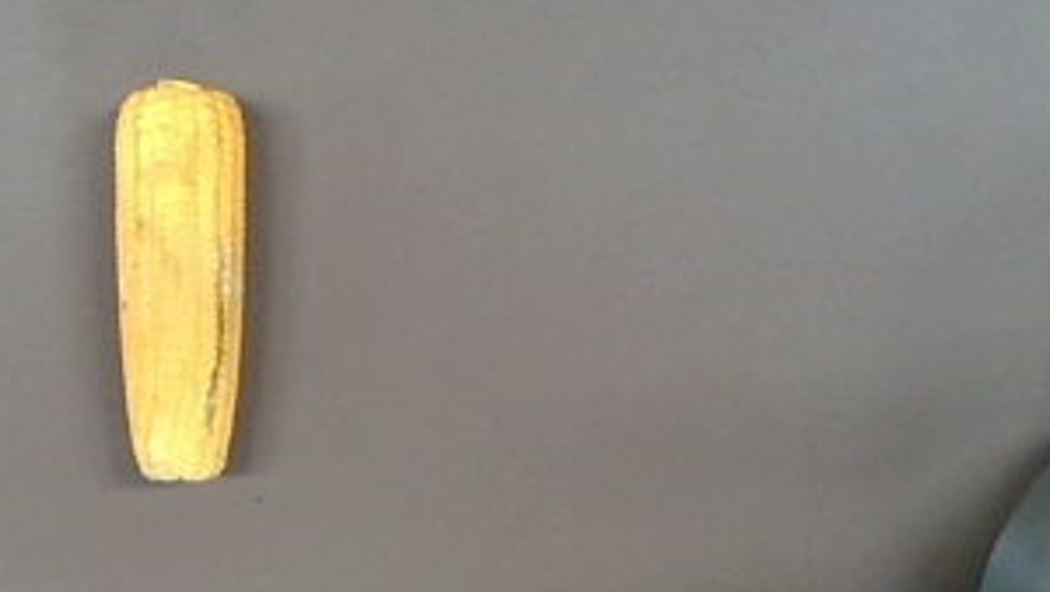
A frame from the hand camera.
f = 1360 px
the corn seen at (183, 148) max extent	15.2 centimeters
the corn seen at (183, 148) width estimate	4.7 centimeters
